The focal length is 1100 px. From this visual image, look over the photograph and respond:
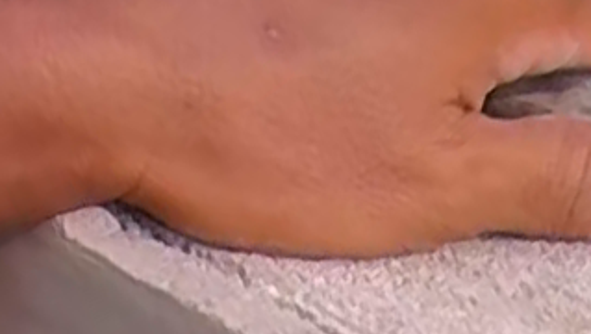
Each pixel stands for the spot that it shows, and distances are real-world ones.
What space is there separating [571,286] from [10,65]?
105 millimetres

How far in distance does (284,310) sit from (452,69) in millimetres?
52

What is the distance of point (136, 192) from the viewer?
0.618 feet

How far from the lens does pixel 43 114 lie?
0.177 m

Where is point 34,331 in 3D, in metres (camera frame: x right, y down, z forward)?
(-0.051, 0.032, 0.213)

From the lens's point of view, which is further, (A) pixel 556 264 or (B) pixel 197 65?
(A) pixel 556 264

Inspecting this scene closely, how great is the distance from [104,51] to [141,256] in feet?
0.119

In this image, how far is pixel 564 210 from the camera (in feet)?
0.663

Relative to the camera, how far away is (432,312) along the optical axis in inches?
7.29

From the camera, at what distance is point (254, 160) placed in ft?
0.602

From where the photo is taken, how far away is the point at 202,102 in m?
0.183

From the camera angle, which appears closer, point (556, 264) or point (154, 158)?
point (154, 158)

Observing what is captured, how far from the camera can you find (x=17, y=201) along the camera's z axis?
0.185m

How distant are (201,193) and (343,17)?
39mm

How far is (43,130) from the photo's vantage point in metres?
0.178

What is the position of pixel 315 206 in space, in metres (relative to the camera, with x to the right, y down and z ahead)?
(0.003, 0.007, 0.186)

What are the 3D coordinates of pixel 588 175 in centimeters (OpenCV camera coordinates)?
(5.3, 0.2, 20.0)

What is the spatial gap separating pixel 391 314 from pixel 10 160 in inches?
2.66

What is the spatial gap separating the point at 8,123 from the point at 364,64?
0.059m

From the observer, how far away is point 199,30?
185mm
